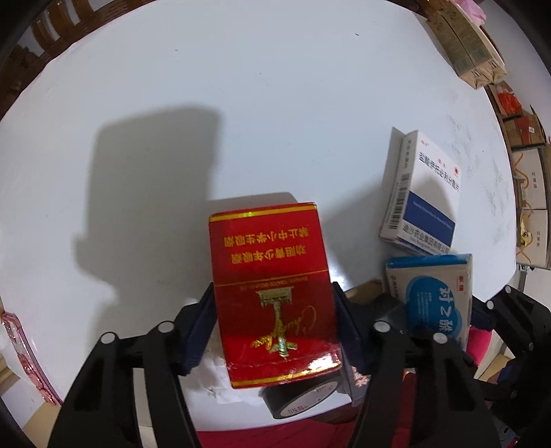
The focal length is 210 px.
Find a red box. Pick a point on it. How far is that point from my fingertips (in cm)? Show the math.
Where the fingertips would meet: at (273, 286), depth ≈ 13.1 cm
Red box: at (272, 285), depth ≈ 9.3 cm
Forward = object depth - fingertip depth = 9.3 - 13.1 = -3.8 cm
Right of the fingertips ≈ 0.0 cm
Down from the fingertips ≈ -1.1 cm
Total distance = sqrt(forward^2 + right^2 + down^2) = sqrt((-3.8)^2 + 0.0^2 + (-1.1)^2) = 4.0 cm
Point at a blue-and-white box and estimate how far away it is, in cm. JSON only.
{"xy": [419, 221], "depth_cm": 11.2}
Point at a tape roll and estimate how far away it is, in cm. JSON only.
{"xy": [286, 400], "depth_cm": 9.3}
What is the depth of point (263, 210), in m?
0.100
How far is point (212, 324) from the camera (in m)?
0.093
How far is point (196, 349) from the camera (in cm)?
7.3
